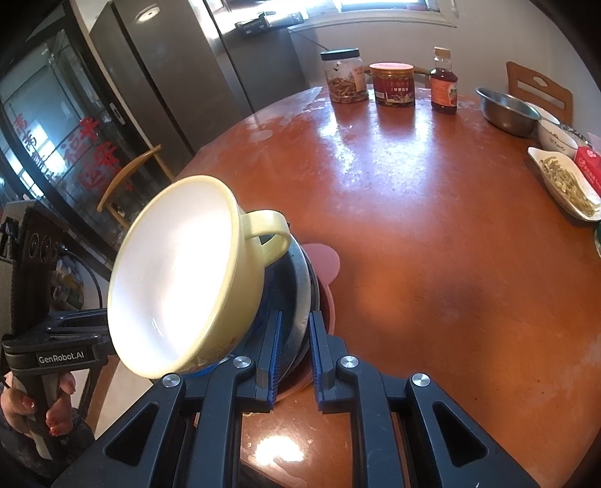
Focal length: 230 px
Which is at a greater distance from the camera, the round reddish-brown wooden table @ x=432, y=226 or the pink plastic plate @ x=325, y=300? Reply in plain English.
The round reddish-brown wooden table is further.

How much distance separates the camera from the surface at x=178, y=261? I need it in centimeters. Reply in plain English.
Estimated at 13 centimetres.

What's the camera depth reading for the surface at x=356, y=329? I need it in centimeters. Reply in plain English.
The camera is 18 centimetres from the surface at x=356, y=329.

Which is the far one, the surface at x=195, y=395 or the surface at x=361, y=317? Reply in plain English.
The surface at x=361, y=317 is the farther one.

